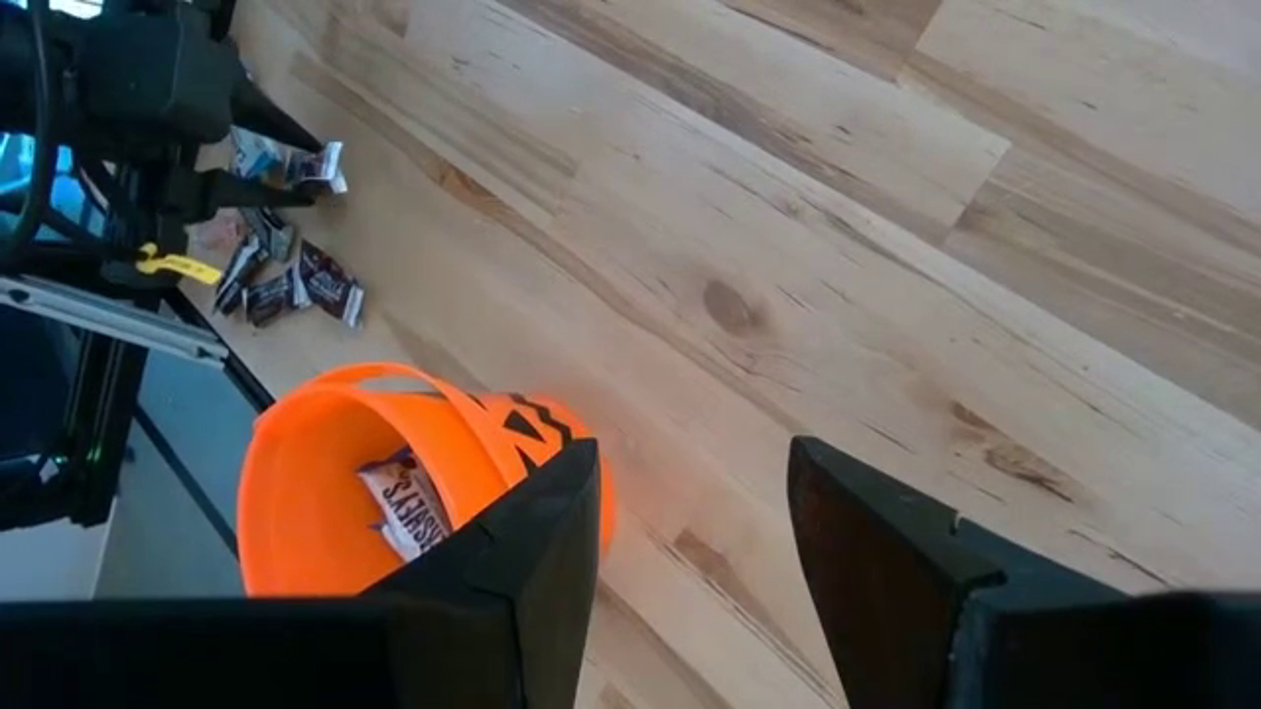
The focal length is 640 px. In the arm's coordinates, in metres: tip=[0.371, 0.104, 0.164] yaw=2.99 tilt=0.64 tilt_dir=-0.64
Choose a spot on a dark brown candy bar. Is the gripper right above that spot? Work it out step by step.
Dark brown candy bar: at (335, 292)
Where the gripper would land: (906, 375)
Error right in the picture ~ -0.344 m
Error up in the picture ~ 0.034 m
Picture right, in the arm's axes = (cos(yaw), sin(yaw)) = (cos(2.99), sin(2.99)) = (-0.989, 0.151)
Picture up, in the arm's axes = (-sin(yaw), cos(yaw)) = (-0.151, -0.989)
Move = error right * picture right + error up * picture up = -0.344 * (-0.989, 0.151) + 0.034 * (-0.151, -0.989) = (0.335, -0.086) m
New position = tip + move = (0.371, 0.104) + (0.335, -0.086) = (0.706, 0.018) m
Length of the move = sqrt(0.335**2 + (-0.086)**2) = 0.346 m
Lined up (within 0.02 m)? 0.346 >= 0.02, so no
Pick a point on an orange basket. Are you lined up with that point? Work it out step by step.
Orange basket: at (318, 552)
Where the gripper would land: (906, 375)
Error right in the picture ~ -0.244 m
Error up in the picture ~ -0.093 m
Picture right, in the arm's axes = (cos(yaw), sin(yaw)) = (cos(2.99), sin(2.99)) = (-0.989, 0.151)
Picture up, in the arm's axes = (-sin(yaw), cos(yaw)) = (-0.151, -0.989)
Move = error right * picture right + error up * picture up = -0.244 * (-0.989, 0.151) + (-0.093) * (-0.151, -0.989) = (0.255, 0.055) m
New position = tip + move = (0.371, 0.104) + (0.255, 0.055) = (0.626, 0.159) m
Length of the move = sqrt(0.255**2 + 0.055**2) = 0.261 m
Lined up (within 0.02 m)? 0.261 >= 0.02, so no
